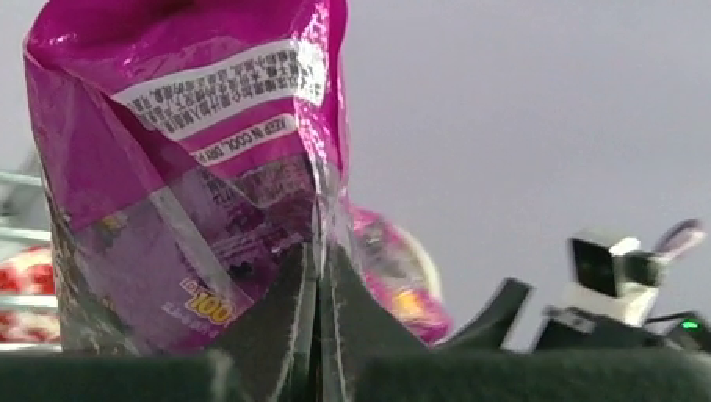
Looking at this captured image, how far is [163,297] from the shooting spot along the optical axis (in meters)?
0.15

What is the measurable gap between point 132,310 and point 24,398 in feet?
0.40

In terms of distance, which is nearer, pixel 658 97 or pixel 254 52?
pixel 254 52

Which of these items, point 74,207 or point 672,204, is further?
point 672,204

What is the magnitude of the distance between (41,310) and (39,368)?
905 millimetres

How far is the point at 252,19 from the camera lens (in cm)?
13.5

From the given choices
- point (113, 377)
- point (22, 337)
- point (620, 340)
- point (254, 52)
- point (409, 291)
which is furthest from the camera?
point (22, 337)

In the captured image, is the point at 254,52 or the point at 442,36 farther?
the point at 442,36

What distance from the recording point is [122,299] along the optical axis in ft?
0.49

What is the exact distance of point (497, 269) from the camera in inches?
34.57

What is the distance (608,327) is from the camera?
18.29 inches

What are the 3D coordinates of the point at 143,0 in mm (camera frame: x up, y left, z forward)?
(43, 46, 141)

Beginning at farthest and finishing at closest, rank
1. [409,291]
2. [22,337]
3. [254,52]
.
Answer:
[22,337]
[409,291]
[254,52]

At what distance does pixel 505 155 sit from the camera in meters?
0.86

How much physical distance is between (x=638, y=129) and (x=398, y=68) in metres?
0.30

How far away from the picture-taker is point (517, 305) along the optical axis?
512 millimetres

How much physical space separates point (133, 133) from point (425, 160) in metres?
0.76

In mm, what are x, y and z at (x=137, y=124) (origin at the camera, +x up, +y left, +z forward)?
(16, 45, 138)

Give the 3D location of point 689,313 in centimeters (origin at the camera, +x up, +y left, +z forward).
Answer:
(-8.2, -24.3, 50.1)

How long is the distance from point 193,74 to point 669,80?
0.79 meters

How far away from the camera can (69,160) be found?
0.14 m

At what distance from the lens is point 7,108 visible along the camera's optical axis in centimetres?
89.6

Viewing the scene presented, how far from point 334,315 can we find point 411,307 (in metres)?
0.48
